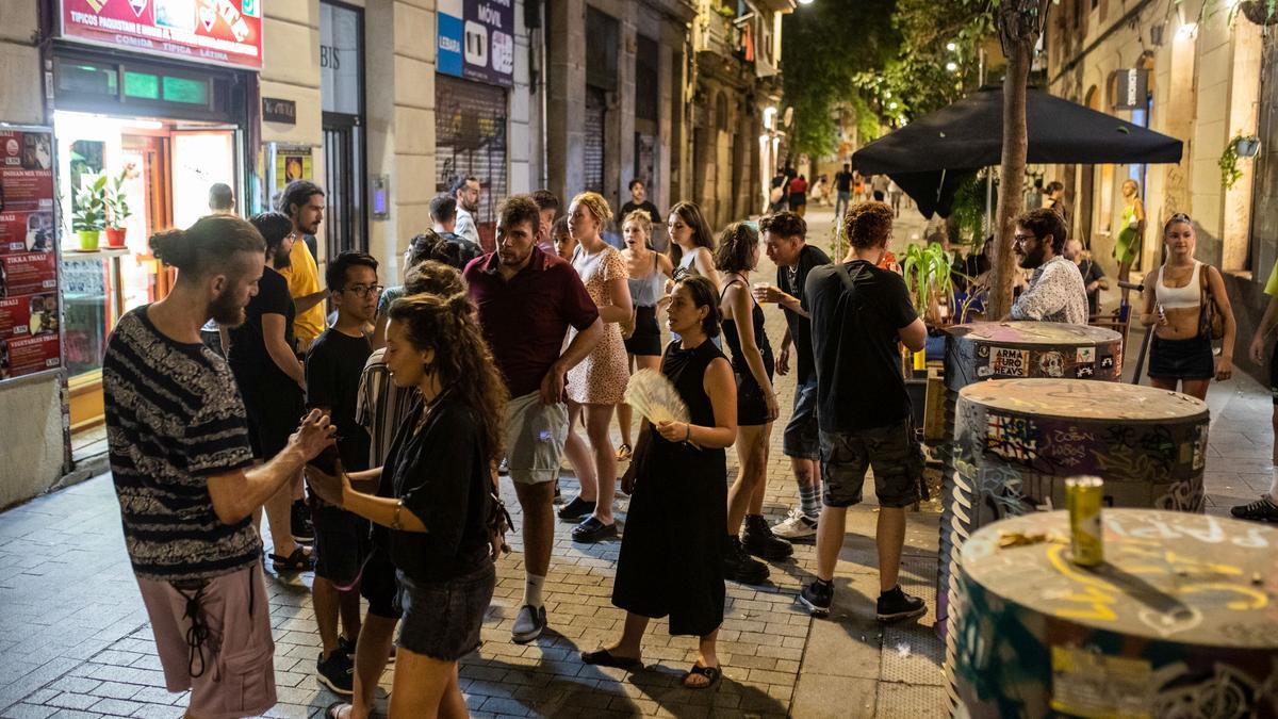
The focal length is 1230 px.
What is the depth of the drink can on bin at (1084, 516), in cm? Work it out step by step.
Edge pixels: (1084, 475), (1084, 567)
Physical span ≈ 17.7 cm
Span in the image = 567 - 475 = 92 px
Distance = focal length · physical span / span in the image = 1230 · 17.7 / 92 = 236.6 cm
